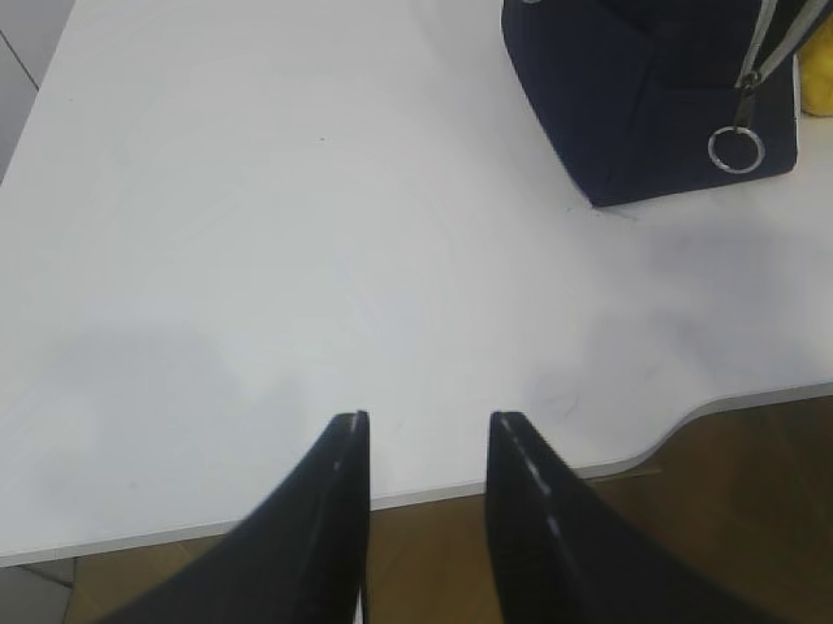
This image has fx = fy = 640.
| gripper translation to the yellow skin | right by 24 cm / up by 7 cm / forward by 32 cm |
